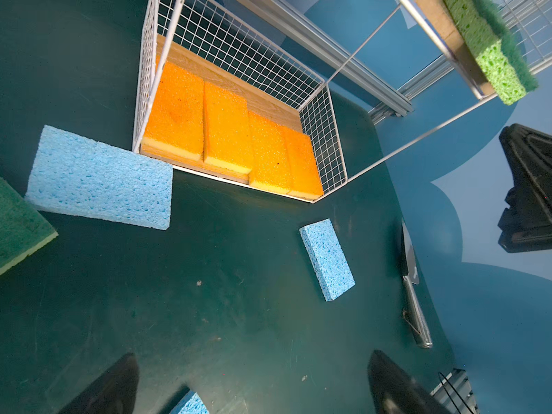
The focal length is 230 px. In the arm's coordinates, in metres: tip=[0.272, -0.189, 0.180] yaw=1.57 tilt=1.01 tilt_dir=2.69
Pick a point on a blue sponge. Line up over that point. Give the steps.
Blue sponge: pixel (93, 180)
Where the gripper would land: (155, 337)
Error right in the image ≈ -0.080 m
Error up in the image ≈ 0.129 m
Image right, in the arm's axes = (cos(yaw), sin(yaw)) = (cos(1.57), sin(1.57)) = (0.001, 1.000)
Image up, in the arm's axes = (-sin(yaw), cos(yaw)) = (-1.000, 0.001)
Move = error right × image right + error up × image up = -0.080 × (0.001, 1.000) + 0.129 × (-1.000, 0.001) = (-0.129, -0.080) m
Goal = tip + move = (0.272, -0.189) + (-0.129, -0.080) = (0.143, -0.269) m
Length of the move = √((-0.129)² + (-0.080)²) = 0.152 m
Already lined up (within 0.02 m)? 0.152 ≥ 0.02, so no
